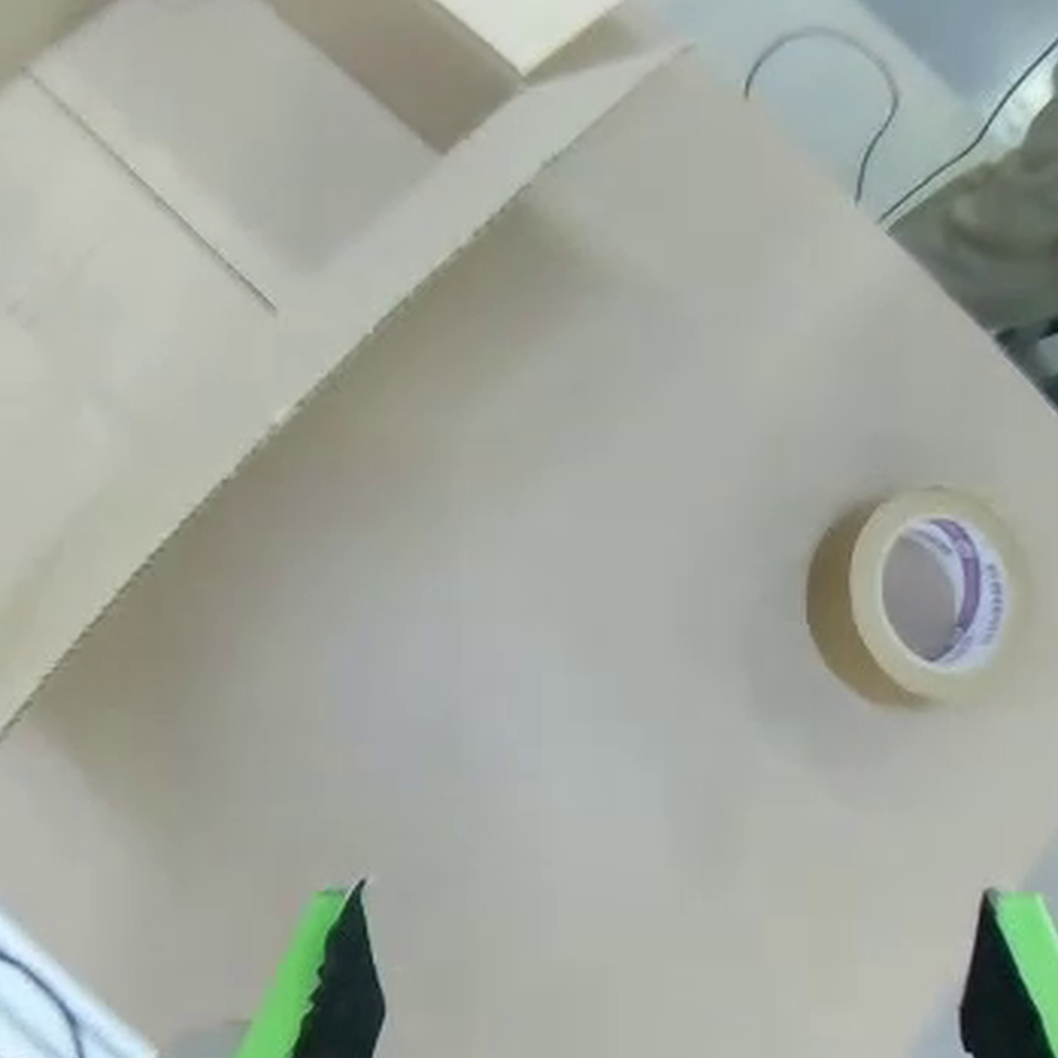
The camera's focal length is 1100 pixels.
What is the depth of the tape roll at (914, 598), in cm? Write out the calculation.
True span ≈ 10.6 cm
Opposite edges: (901, 495), (927, 703)
Span in the image = sqrt((927 - 901)^2 + (703 - 495)^2) = 210 px
Distance from the camera = focal length * true span / span in the image = 1100 * 10.6 / 210 = 55.5 cm
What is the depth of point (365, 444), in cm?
52.3
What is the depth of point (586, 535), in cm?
55.0
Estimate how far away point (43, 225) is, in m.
0.487
